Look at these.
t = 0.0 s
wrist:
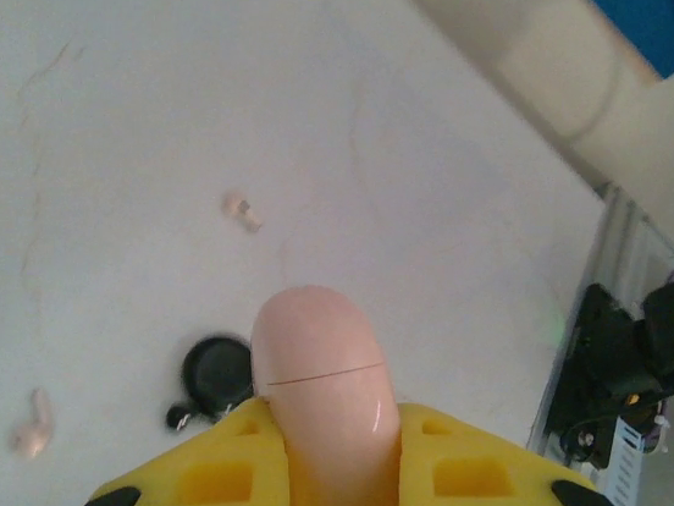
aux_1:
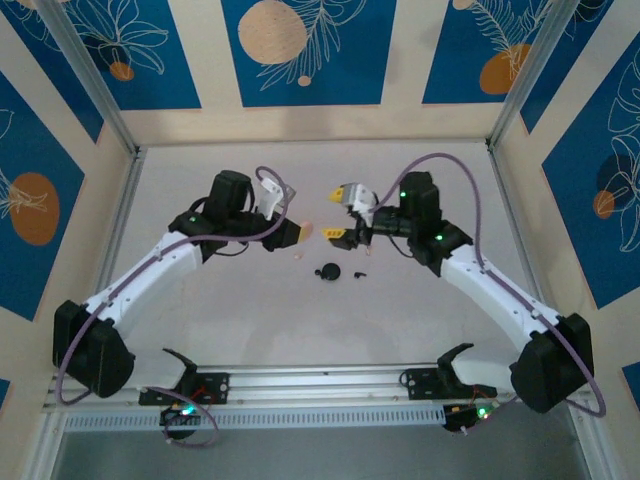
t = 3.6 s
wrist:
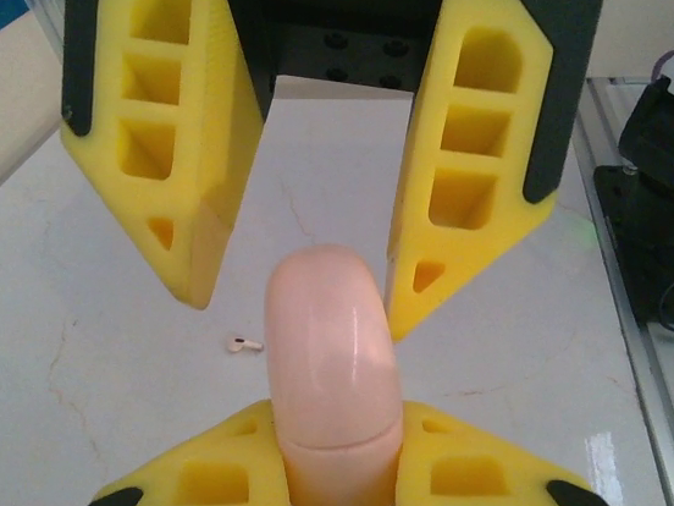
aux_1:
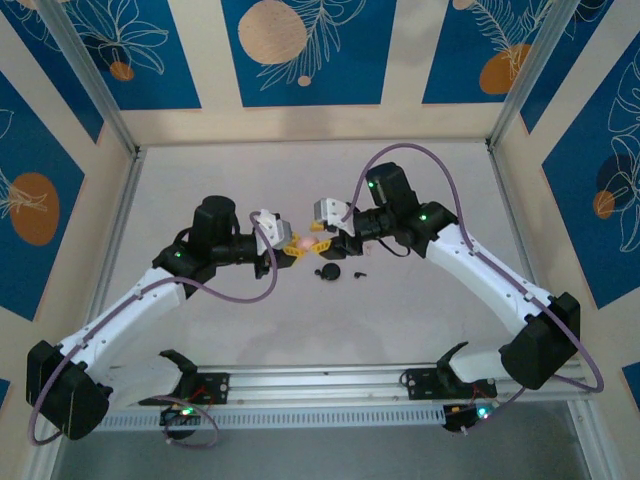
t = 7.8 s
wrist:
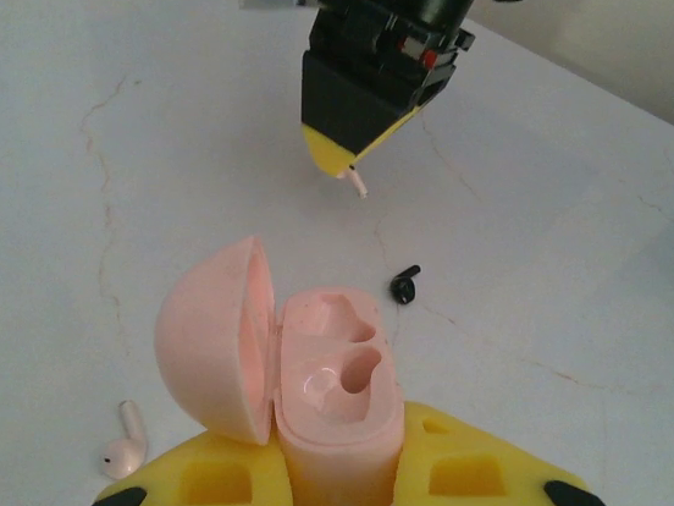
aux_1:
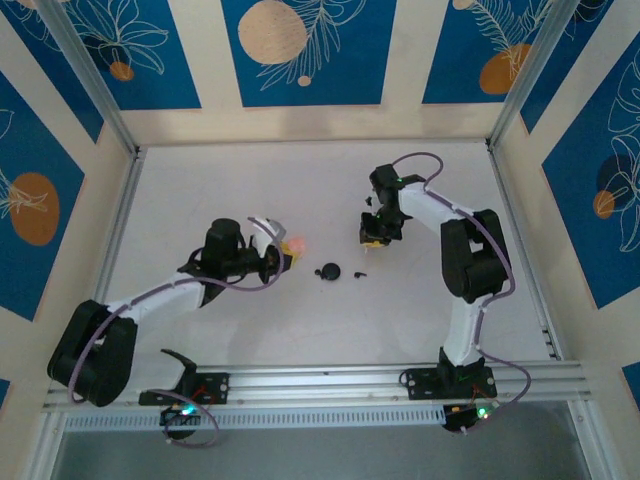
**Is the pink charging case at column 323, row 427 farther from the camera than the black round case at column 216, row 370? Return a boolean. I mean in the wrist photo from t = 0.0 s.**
false

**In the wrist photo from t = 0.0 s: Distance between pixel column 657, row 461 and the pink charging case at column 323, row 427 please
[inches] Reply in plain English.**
Close to 21.8 in.

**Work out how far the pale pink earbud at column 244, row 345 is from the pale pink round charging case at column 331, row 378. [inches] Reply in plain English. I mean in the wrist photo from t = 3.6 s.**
Around 14.0 in.

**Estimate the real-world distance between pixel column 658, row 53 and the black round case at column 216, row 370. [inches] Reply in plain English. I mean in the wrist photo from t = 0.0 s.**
Looks like 24.0 in.

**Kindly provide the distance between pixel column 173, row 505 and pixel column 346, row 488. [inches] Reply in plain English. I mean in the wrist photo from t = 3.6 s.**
It's about 0.9 in.

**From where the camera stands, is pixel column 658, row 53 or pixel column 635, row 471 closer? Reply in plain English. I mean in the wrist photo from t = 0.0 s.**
pixel column 635, row 471

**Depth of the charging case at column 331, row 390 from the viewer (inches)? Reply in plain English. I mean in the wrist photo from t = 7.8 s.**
It's 3.2 in away.

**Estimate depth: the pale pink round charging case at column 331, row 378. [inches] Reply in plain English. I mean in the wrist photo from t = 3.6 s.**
2.7 in from the camera.

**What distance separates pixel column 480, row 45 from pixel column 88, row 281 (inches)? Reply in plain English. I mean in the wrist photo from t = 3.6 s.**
~19.2 in

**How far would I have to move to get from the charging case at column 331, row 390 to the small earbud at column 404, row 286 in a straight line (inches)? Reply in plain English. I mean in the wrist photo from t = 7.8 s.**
Roughly 8.3 in.

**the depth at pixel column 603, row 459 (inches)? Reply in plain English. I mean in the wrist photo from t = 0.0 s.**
I'd estimate 16.9 in.

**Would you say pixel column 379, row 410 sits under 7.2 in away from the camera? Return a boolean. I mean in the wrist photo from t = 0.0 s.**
true

